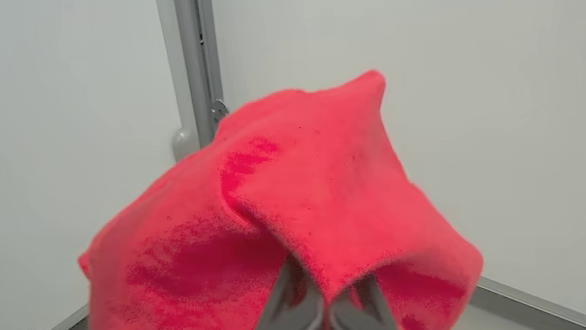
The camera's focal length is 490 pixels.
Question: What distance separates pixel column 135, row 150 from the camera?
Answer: 66.4 centimetres

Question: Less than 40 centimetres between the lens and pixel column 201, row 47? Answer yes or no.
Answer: no

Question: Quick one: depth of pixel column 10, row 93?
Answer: 51.4 centimetres

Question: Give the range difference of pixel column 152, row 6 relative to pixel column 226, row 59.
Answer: -13.0 centimetres

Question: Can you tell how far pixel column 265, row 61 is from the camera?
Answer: 71.8 centimetres

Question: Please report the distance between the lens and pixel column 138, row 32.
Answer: 62.3 centimetres

